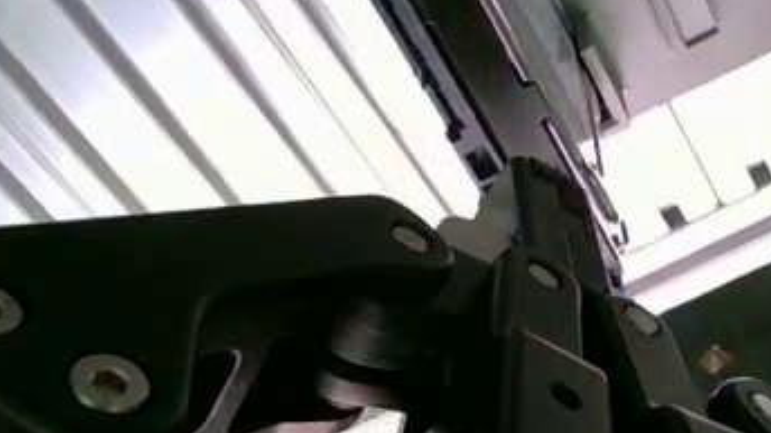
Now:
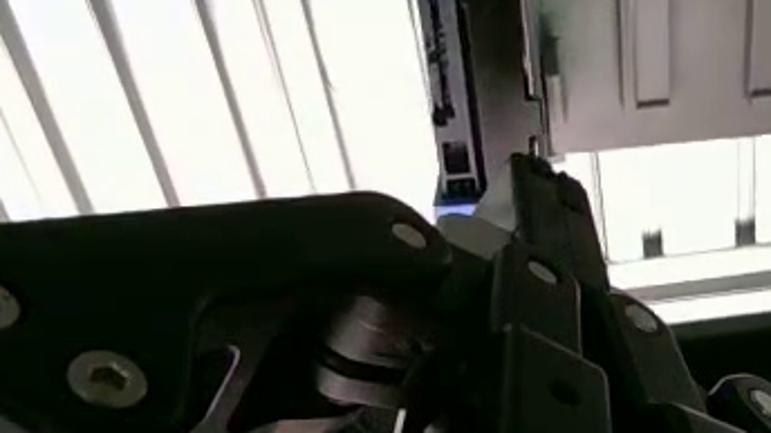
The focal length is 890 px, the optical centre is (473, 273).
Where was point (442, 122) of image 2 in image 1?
[456, 135]
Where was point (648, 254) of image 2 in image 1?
[759, 184]
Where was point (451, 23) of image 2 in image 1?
[426, 43]
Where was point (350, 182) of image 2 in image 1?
[449, 214]
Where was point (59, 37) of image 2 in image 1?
[159, 175]
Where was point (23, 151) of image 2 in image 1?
hidden
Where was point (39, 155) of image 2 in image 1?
hidden
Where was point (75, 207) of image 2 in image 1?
hidden
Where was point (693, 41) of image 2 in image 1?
out of view
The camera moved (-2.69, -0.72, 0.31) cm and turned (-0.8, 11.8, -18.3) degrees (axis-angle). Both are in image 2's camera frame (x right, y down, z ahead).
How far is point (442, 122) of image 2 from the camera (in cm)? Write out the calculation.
Same point in image 1: (456, 135)
Lens distortion: small
With the camera's turn undone = (456, 135) rotated by (0.8, -11.8, 18.3) degrees = (320, 92)
Shift in x = 320 - 442 = -122 px
Pixels from centre = 320 - 473 = -153 px
Depth = (focal length * move right - pixels from centre * move ahead) / shift = (890 * (-2.69) - (-153) * 0.31) / (-122) = (-2394.1 - (-47.43)) / (-122) = -2346.67 / (-122) = 19.2 cm
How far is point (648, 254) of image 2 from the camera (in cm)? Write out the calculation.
Same point in image 1: (759, 184)
Lens distortion: small
With the camera's turn undone = (759, 184) rotated by (0.8, -11.8, 18.3) degrees = (584, 238)
Shift in x = 584 - 648 = -64 px
Pixels from centre = 584 - 473 = 111 px
Depth = (focal length * move right - pixels from centre * move ahead) / shift = (890 * (-2.69) - 111 * 0.31) / (-64) = (-2394.1 - 34.41) / (-64) = -2428.51 / (-64) = 37.9 cm
